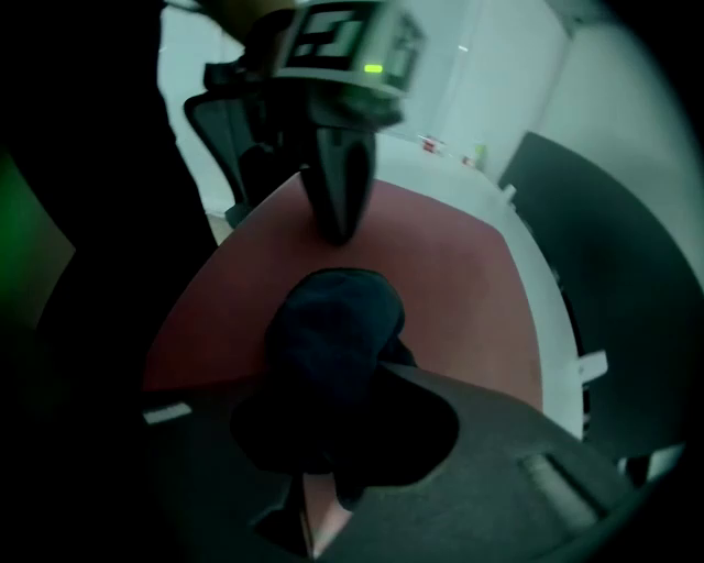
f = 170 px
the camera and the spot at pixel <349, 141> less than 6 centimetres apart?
No
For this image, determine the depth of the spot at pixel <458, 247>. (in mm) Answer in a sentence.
From where the picture was taken, the spot at pixel <458, 247> is about 200 millimetres away.
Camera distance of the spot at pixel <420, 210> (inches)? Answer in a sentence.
Relative to the camera, the spot at pixel <420, 210> sits at a depth of 9.2 inches.
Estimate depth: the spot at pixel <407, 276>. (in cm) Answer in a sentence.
From where the picture was taken, the spot at pixel <407, 276> is about 16.1 centimetres away.
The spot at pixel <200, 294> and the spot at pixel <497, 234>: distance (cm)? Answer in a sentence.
The Euclidean distance from the spot at pixel <200, 294> to the spot at pixel <497, 234> measures 44.0 centimetres.
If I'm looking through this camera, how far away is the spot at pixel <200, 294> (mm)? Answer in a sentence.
Seen from the camera, the spot at pixel <200, 294> lies at a depth of 119 millimetres.
